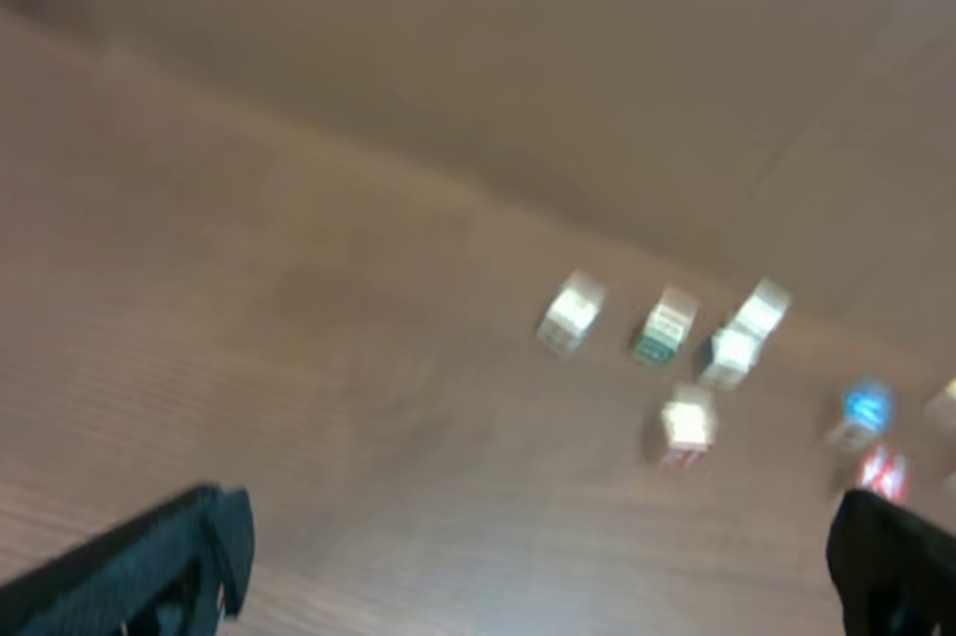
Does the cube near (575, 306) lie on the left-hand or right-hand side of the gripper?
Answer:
right
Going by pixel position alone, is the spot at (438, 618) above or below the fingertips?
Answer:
below
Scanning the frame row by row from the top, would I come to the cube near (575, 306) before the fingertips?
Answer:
yes
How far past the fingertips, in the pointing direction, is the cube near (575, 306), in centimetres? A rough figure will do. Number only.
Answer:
33
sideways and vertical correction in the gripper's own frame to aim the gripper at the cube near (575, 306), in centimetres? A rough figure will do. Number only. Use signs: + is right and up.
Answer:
[4, -12]
